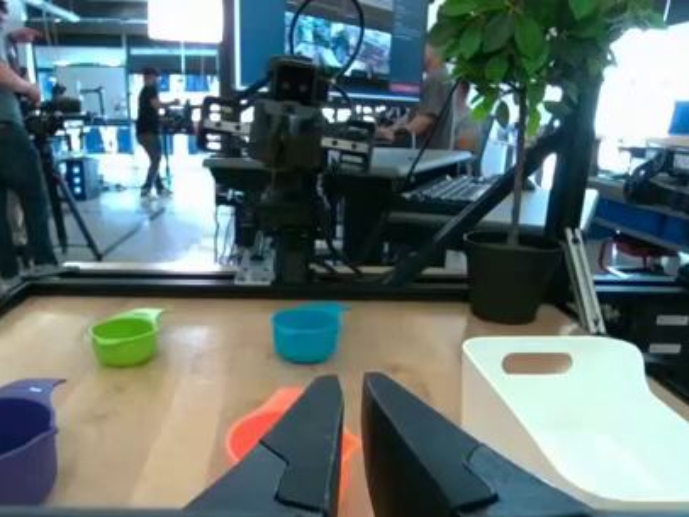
### I'd like the distance from the camera to the light blue cup at (306,324).
The depth of the light blue cup at (306,324) is 23.6 inches.

### I need the width of the light blue cup at (306,324).
The span of the light blue cup at (306,324) from edge to edge is 2.6 inches.

